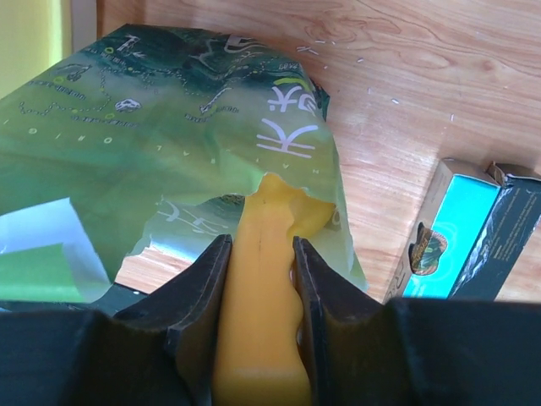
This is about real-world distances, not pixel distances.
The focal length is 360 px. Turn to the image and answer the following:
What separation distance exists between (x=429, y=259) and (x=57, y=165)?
312 millimetres

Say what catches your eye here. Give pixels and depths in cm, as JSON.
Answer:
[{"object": "yellow-orange scoop", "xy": [265, 280], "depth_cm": 10.7}]

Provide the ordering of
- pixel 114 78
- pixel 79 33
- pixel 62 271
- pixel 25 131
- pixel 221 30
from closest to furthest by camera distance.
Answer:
pixel 62 271 < pixel 25 131 < pixel 114 78 < pixel 79 33 < pixel 221 30

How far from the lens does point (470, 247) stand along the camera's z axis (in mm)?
330

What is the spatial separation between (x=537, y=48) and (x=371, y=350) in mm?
365

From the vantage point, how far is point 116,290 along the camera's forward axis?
0.490 m

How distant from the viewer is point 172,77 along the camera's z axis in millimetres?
268

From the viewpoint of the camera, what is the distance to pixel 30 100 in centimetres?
22.9

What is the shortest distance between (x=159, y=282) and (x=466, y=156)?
0.385 metres

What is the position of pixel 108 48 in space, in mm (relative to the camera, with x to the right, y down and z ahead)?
(-132, -126, 290)

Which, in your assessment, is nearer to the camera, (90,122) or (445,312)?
(445,312)

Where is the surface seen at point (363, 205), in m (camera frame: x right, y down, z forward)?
(0.097, 0.003, 0.384)

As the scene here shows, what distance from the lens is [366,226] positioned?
0.392 meters

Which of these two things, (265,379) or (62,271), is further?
(62,271)

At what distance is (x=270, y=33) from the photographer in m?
0.335

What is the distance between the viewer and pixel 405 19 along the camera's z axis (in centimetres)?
31.2

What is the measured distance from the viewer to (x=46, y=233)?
5.51 inches

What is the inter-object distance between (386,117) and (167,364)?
1.101 ft
